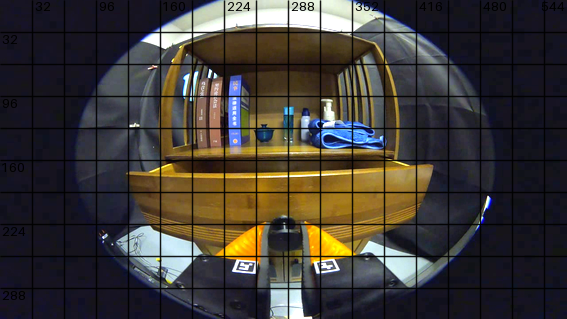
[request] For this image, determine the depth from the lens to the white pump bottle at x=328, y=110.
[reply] Around 49.5 centimeters.
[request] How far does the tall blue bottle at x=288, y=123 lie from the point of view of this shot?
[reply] Around 49.8 centimeters.
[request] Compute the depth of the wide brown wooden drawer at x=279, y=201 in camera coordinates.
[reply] Around 13.7 centimeters.
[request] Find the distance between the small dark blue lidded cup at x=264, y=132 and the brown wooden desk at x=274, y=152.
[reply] Around 23.3 centimeters.
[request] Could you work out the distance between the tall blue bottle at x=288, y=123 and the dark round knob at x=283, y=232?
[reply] Around 45.2 centimeters.
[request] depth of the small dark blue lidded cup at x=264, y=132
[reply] Around 47.2 centimeters.
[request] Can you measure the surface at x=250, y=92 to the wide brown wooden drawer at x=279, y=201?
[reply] Around 58.1 centimeters.
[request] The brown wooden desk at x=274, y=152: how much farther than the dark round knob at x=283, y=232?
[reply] Around 15.5 centimeters.
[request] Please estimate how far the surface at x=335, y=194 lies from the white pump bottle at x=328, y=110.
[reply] Around 45.8 centimeters.
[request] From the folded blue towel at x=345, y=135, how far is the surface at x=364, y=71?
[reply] Around 28.4 centimeters.
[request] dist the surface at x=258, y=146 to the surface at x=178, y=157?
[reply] Around 20.5 centimeters.
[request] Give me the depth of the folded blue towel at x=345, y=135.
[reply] Around 30.5 centimeters.
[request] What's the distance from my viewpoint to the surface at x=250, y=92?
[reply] Around 53.7 centimeters.
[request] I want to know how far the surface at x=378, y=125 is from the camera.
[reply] Around 77.1 centimeters.
